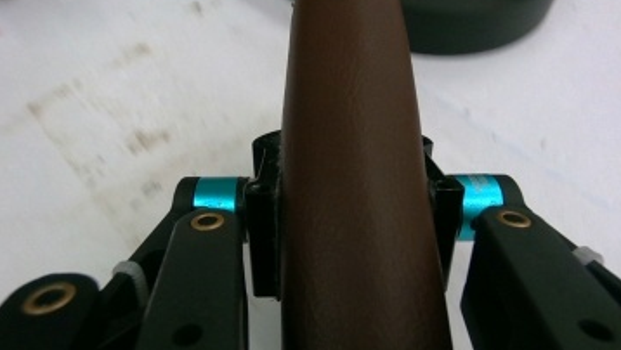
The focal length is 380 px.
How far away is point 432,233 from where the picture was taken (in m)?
0.076

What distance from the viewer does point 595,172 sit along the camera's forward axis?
169mm

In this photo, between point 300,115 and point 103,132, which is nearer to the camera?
point 300,115

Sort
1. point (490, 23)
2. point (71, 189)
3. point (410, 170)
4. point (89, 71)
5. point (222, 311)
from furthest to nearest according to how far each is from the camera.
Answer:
point (89, 71)
point (490, 23)
point (71, 189)
point (410, 170)
point (222, 311)

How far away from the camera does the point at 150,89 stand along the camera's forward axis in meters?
0.213

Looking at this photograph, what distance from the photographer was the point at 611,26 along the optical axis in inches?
8.86

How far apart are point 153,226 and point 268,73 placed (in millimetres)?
105

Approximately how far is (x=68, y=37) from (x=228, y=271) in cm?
25.6

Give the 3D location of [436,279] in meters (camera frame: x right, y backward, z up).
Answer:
(0.024, -0.072, -0.020)

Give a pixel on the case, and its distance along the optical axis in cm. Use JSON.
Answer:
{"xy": [354, 189], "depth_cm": 7.4}

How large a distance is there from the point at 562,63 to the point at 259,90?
16.9 centimetres

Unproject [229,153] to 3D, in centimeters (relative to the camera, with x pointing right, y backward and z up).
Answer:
(-3.9, -18.5, 1.1)

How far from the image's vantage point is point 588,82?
0.200 metres

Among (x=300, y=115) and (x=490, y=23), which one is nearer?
(x=300, y=115)

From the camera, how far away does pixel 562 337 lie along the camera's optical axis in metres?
0.050

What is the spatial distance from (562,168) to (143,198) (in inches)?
7.56

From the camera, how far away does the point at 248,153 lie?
184 millimetres

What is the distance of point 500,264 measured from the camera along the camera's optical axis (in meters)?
0.068
